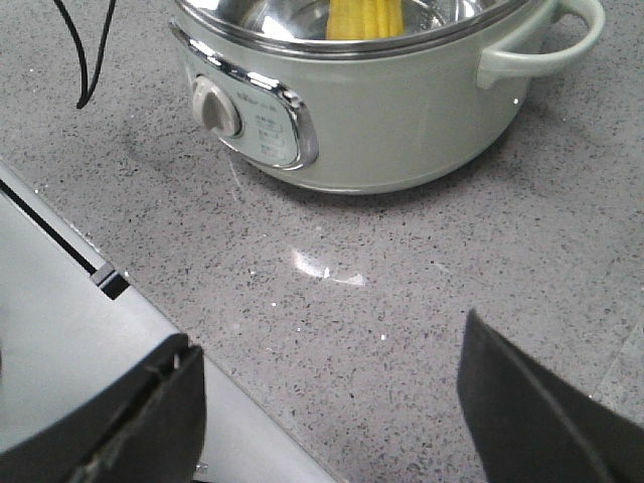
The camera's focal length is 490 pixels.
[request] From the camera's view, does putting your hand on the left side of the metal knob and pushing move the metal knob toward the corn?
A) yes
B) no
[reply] A)
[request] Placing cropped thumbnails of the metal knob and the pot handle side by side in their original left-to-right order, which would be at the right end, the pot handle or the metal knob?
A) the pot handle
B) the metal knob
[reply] A)
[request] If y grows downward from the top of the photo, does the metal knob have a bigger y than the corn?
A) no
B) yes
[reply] B)
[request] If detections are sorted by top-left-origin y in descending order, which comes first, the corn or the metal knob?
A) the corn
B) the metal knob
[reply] B)
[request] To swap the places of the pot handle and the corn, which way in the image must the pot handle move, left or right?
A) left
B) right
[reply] A)
